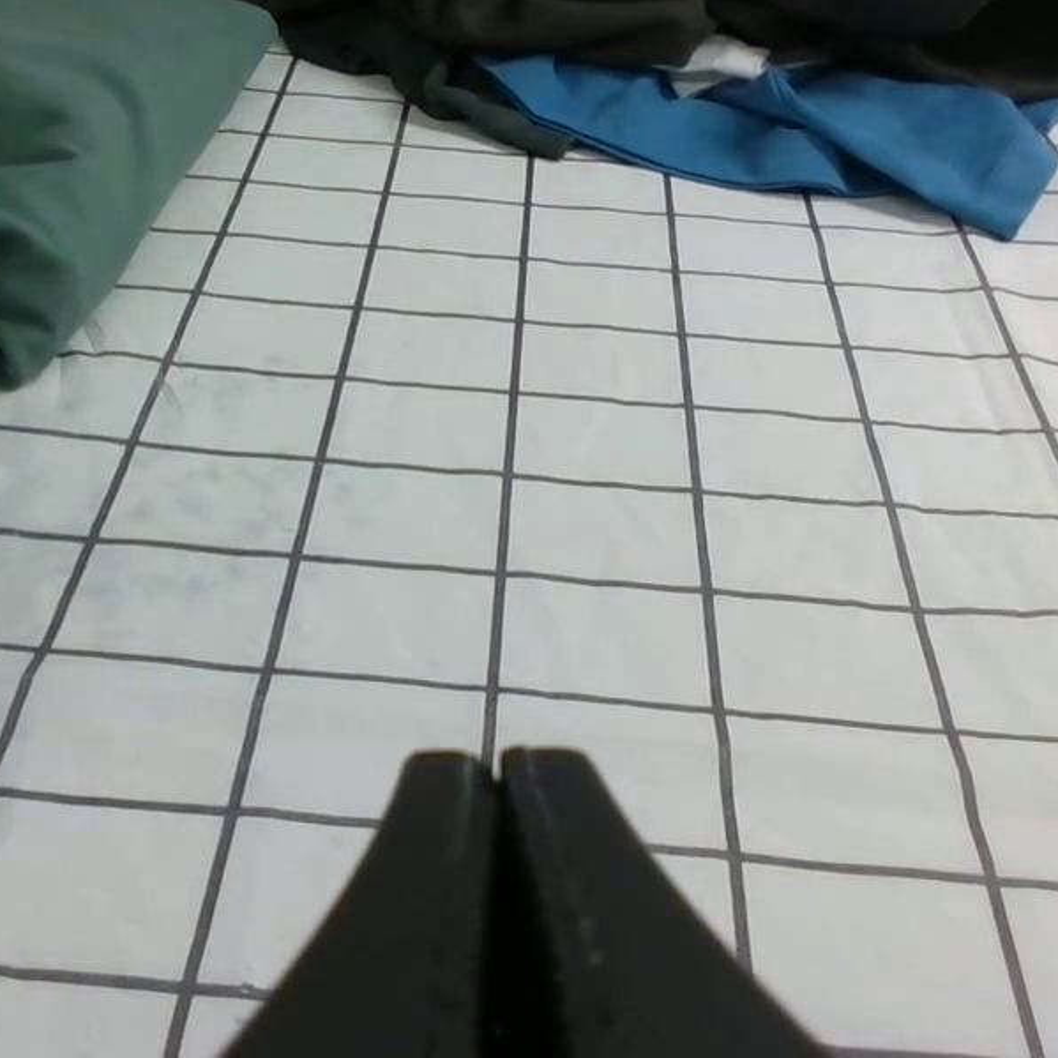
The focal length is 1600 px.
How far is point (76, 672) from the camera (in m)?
0.338
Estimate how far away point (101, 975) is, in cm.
27.8
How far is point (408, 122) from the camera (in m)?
0.593
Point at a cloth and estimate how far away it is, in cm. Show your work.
Location: (823, 133)
Edges: (504, 87), (1053, 172)
Apparent size = √((1053 − 504)² + (172 − 87)²) = 556 px
Physical size ≈ 19.5 cm
Depth = focal length × physical size / apparent size = 1600 × 19.5 / 556 = 56.1 cm
